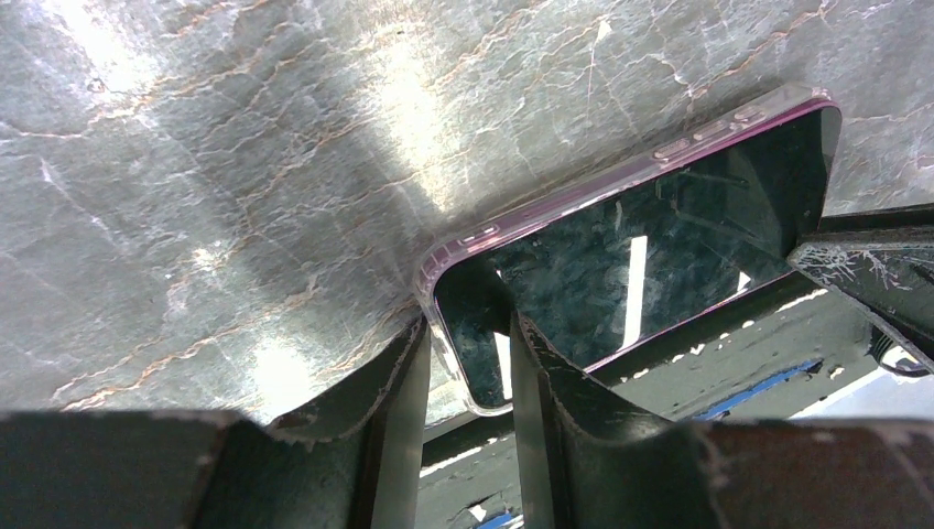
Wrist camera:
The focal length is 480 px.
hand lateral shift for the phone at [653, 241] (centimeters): right: 6
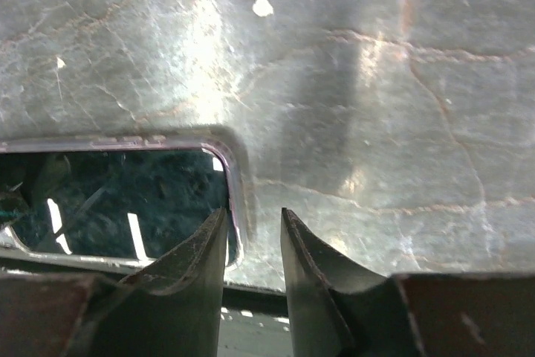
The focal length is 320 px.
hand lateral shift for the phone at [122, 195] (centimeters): left: 7
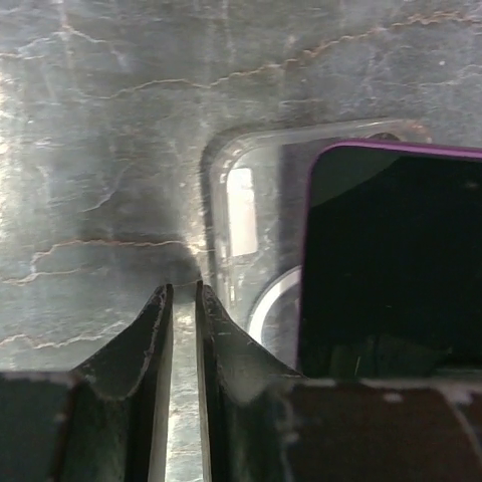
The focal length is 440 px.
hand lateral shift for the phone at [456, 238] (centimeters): right: 7
